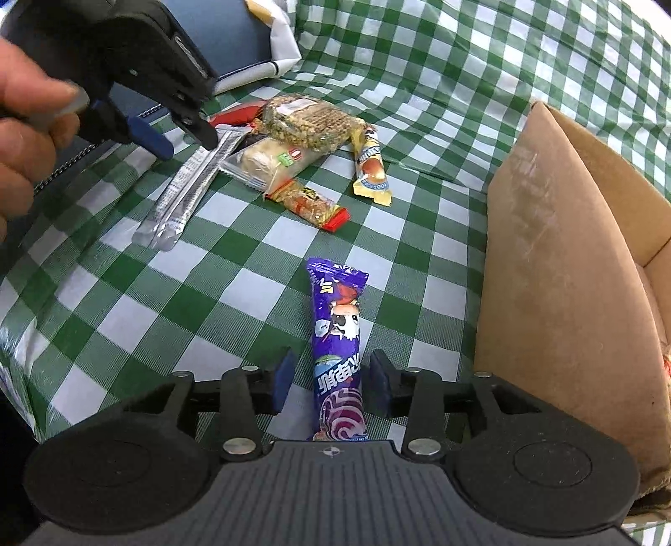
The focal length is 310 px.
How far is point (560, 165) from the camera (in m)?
0.15
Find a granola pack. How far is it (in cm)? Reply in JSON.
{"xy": [310, 122], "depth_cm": 24.8}
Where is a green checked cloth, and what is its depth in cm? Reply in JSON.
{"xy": [209, 315], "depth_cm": 18.1}
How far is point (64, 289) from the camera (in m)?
0.16
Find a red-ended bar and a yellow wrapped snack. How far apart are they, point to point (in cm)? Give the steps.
Red-ended bar: at (312, 206), depth ≈ 24.1 cm
Yellow wrapped snack: at (371, 167), depth ≈ 27.7 cm
Gap across the image ≈ 7.0 cm
Depth gap = 27.7 - 24.1 = 3.6 cm
Straight-line distance = sqrt(gap across the image^2 + depth gap^2) = sqrt(7.0^2 + 3.6^2) = 7.9 cm
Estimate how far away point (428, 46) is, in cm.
38.8
